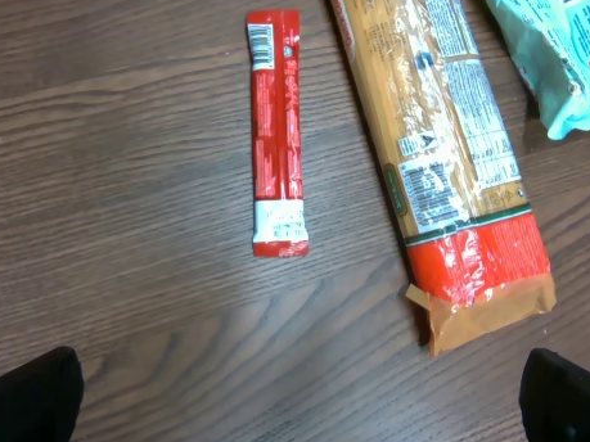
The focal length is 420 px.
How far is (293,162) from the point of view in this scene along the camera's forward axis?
25.6cm

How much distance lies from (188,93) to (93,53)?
62 mm

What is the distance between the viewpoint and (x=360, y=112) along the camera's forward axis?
277mm

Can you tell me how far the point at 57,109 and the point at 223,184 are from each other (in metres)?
0.108

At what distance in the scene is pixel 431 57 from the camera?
0.827ft

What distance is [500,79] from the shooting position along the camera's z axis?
0.975ft

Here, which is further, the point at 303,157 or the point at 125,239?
the point at 303,157

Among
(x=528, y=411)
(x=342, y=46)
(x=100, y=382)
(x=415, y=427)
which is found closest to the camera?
(x=528, y=411)

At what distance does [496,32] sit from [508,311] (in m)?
0.198

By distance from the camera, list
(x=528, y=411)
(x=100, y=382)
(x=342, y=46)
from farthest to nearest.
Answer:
(x=342, y=46) > (x=100, y=382) > (x=528, y=411)

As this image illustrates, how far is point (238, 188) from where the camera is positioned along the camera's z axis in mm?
259

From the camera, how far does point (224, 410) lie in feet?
0.796

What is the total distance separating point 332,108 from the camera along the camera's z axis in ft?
0.901

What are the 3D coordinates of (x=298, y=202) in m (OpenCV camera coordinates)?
(0.002, -0.011, 0.255)

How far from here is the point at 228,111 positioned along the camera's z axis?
26.4cm

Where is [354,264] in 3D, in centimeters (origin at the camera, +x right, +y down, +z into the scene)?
(3.7, 2.7, 26.5)

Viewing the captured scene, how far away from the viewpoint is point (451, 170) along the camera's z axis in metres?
0.248

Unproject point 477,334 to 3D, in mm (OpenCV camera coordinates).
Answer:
(114, 71, 260)

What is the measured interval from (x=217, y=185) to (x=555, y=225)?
0.766 ft

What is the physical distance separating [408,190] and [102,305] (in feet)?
0.627

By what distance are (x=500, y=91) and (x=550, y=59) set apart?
0.035m

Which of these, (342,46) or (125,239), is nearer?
(125,239)

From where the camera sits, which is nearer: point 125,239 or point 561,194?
point 125,239
